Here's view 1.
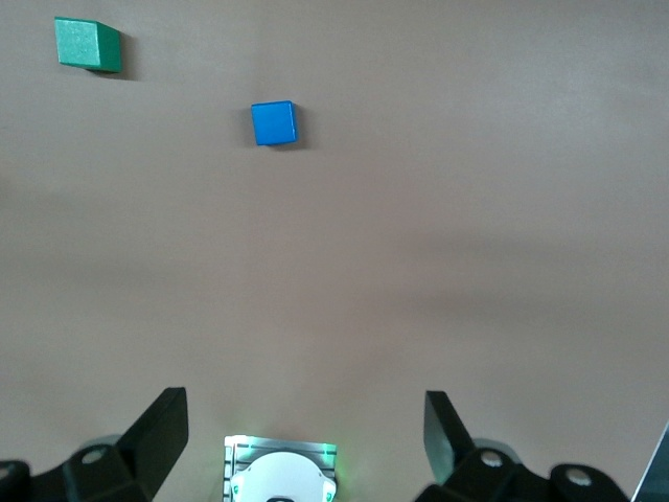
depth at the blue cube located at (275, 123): 20 in
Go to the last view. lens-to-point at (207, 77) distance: 21 in
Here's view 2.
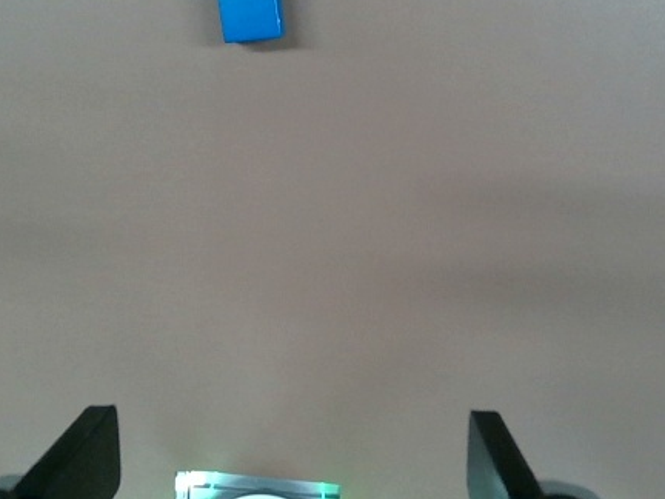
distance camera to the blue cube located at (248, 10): 19 in
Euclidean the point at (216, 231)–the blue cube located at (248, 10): 9 in
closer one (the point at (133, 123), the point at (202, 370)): the point at (133, 123)
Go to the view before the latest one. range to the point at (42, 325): 25 in
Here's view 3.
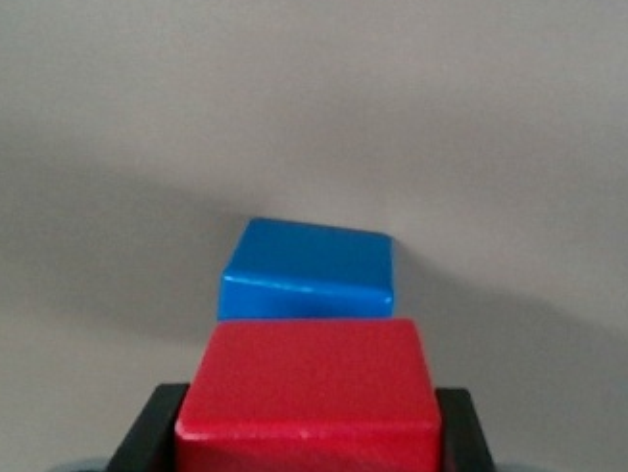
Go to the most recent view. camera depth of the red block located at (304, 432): 6 in
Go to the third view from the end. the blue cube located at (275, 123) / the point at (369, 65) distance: 6 in
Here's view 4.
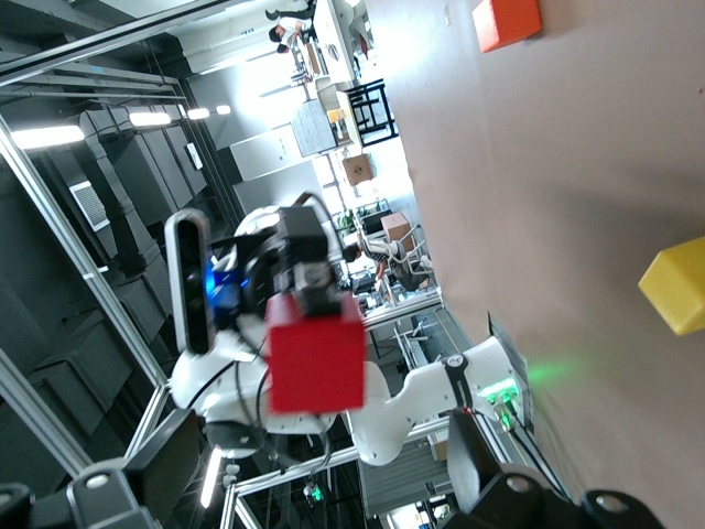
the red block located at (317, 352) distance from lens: 9 in
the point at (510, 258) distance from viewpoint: 30 in
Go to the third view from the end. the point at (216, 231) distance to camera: 24 in
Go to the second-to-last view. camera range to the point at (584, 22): 9 in
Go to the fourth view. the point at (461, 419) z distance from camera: 5 in
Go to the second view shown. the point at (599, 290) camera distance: 25 in
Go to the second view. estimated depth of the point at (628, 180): 23 in
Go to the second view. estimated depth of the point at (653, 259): 25 in
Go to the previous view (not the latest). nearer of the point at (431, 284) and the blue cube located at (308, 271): the blue cube located at (308, 271)
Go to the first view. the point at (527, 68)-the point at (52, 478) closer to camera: the point at (52, 478)
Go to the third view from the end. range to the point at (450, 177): 23 in
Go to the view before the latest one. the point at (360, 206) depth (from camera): 10 in
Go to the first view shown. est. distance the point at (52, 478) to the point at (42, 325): 26 in
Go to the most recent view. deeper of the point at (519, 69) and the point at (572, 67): the point at (519, 69)
